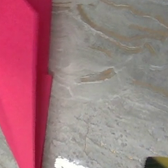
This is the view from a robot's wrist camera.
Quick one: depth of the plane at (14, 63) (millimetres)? approximately 179mm
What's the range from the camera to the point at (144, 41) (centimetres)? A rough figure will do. approximately 16cm
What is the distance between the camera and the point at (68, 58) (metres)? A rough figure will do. approximately 0.19m
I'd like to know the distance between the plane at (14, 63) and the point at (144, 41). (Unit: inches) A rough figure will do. approximately 3in
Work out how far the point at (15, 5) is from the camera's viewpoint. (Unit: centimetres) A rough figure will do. approximately 18cm
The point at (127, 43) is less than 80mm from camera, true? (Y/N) N
